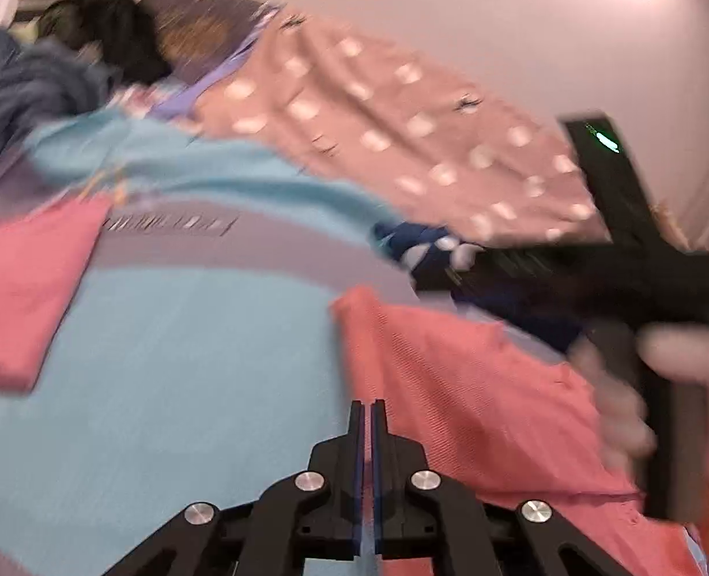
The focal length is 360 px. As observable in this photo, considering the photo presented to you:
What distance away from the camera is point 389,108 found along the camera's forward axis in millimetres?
906

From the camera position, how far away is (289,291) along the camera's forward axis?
26.3cm

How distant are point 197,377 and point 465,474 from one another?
162 millimetres

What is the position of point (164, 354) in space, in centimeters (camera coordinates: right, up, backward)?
(-11.4, -3.7, -18.8)

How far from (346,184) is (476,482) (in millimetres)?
507

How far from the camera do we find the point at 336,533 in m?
0.06

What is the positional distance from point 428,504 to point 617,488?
0.28 meters

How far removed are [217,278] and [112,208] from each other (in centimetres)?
22.8

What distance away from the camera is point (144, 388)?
0.536 feet

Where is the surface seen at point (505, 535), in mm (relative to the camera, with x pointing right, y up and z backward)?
(33, -54, -59)

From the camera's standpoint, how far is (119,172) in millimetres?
416

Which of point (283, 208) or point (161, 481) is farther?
point (283, 208)

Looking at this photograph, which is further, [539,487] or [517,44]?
[517,44]

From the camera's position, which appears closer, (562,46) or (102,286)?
(102,286)

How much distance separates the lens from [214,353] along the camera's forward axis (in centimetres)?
19.6

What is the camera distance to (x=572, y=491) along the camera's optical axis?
193 mm

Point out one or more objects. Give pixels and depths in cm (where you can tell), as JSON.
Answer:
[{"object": "dotted brown cover", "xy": [374, 118], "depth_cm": 87.9}, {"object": "pink garment", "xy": [6, 291]}, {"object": "coral ribbed garment", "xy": [478, 396], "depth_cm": 23.3}]

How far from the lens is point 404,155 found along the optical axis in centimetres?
86.7
